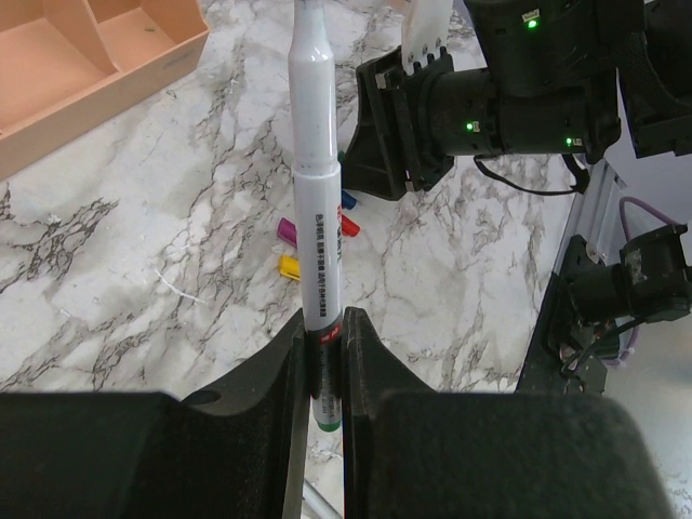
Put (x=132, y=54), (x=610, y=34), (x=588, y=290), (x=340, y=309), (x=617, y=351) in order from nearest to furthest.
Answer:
(x=340, y=309), (x=610, y=34), (x=132, y=54), (x=588, y=290), (x=617, y=351)

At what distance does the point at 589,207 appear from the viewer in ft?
2.09

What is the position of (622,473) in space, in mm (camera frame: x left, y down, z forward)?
(-20, 15, 30)

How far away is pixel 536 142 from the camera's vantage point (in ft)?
0.83

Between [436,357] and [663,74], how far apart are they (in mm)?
265

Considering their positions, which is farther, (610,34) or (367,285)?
(367,285)

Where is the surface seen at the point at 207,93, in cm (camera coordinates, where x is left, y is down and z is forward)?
(11.6, -13.9, 34.3)

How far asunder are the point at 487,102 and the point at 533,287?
302 millimetres

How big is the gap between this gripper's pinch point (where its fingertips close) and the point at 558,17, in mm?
168

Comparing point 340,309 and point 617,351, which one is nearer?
point 340,309

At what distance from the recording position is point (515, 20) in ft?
0.62

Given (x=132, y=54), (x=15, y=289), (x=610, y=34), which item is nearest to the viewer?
(x=610, y=34)

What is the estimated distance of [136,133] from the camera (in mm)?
301

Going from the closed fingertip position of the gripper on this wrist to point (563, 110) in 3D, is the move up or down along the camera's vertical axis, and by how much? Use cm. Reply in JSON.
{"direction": "up", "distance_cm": 10.4}

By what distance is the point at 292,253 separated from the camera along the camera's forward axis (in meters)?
0.34

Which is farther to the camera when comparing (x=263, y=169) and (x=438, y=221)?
(x=438, y=221)

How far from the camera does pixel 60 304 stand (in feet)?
0.81

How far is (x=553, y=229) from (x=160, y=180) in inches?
19.08

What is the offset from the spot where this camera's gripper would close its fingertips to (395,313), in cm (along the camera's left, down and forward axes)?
(-4.7, 2.4, 22.9)

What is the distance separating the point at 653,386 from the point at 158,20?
717 mm

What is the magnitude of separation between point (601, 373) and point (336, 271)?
54.0 centimetres

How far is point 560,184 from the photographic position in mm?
613

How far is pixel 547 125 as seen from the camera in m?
0.24

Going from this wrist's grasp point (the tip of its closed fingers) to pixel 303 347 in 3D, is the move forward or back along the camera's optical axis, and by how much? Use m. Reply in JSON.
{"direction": "back", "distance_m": 0.039}

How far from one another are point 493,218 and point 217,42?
34.3 centimetres

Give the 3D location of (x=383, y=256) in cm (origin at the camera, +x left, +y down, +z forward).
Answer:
(-3.0, -0.8, 39.0)

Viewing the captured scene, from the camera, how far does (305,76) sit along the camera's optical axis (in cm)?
7.4
